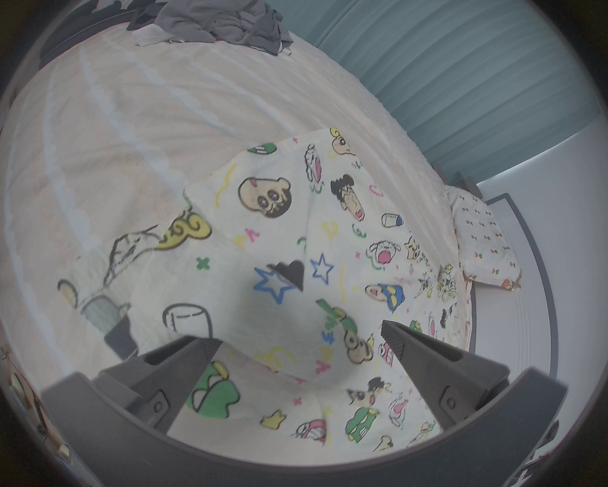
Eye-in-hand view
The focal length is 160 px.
At what distance from the camera does the spot at pixel (268,267) appear? 10.7 cm
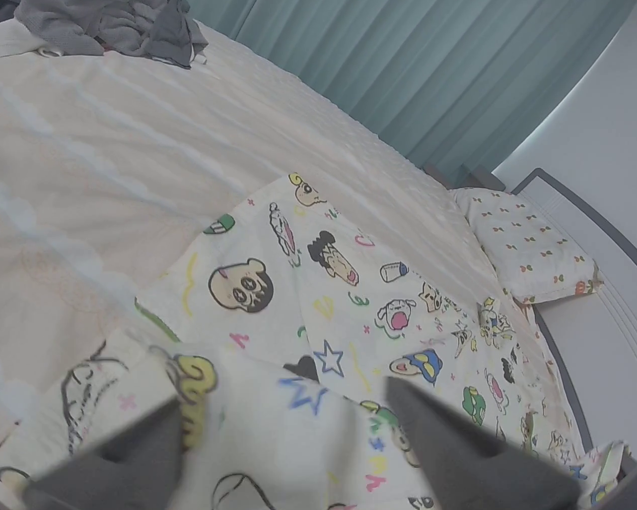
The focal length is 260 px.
At what distance from the camera does the spot at pixel (203,269) appear? 15.3 cm
